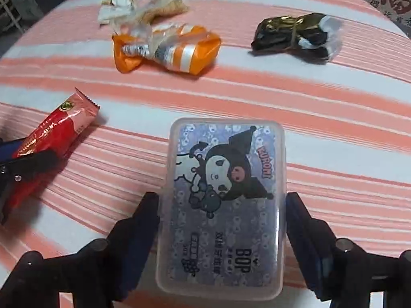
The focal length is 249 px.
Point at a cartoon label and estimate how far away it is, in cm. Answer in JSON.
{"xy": [225, 206], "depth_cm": 10.2}
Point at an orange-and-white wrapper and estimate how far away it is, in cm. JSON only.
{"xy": [168, 48], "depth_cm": 18.7}
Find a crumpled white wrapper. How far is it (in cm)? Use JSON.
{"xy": [140, 8], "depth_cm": 22.7}
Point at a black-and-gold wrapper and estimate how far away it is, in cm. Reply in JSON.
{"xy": [293, 37], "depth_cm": 19.7}
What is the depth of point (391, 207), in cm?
13.9
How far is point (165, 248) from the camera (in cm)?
9.7
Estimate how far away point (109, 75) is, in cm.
22.0
